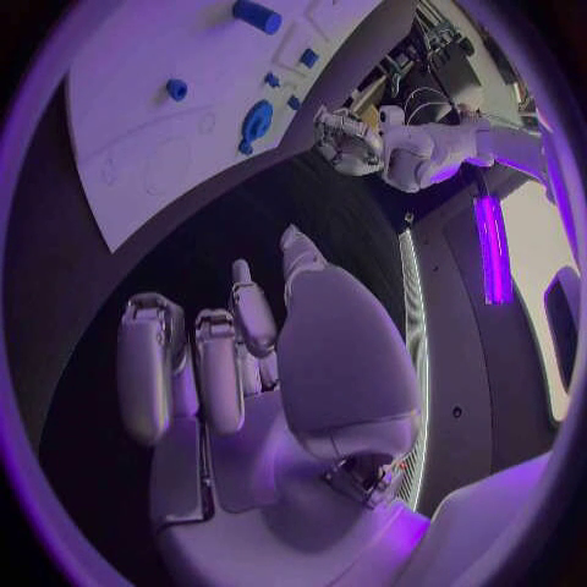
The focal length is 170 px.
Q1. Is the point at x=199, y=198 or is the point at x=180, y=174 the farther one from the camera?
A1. The point at x=199, y=198.

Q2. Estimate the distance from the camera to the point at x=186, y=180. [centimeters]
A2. Approximately 18.0 cm.

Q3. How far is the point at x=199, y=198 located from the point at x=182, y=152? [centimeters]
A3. Approximately 13.1 cm.

